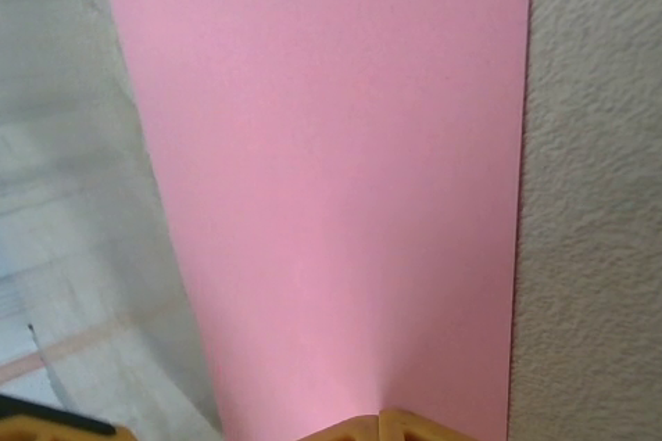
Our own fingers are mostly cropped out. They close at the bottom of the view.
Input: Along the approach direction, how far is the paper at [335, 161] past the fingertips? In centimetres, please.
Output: About 0.6 cm
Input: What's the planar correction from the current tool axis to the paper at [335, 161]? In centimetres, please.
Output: 0.8 cm left; 4.8 cm up
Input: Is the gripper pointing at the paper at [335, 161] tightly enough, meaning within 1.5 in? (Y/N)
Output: N
